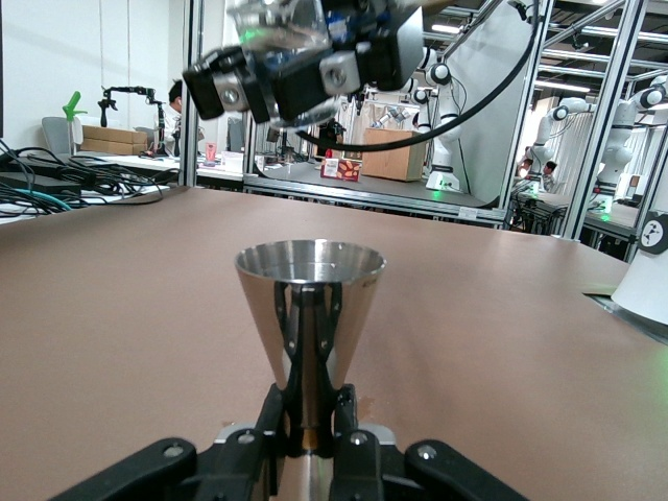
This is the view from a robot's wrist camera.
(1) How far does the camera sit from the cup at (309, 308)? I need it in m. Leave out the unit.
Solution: 0.11
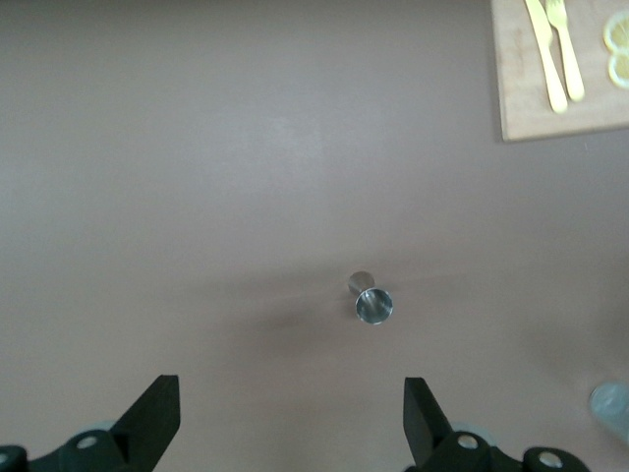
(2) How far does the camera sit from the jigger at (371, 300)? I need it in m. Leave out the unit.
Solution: 0.50
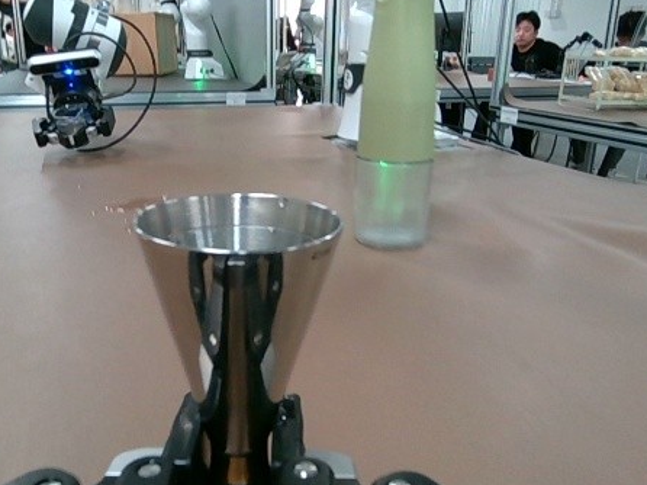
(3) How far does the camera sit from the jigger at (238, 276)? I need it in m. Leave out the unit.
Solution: 0.11
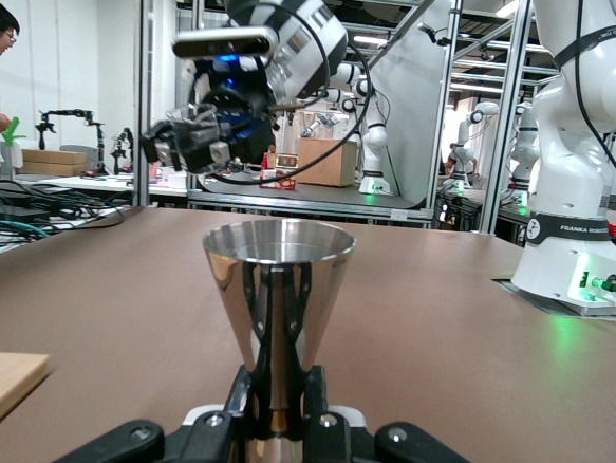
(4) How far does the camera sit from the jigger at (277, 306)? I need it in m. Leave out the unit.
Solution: 0.12
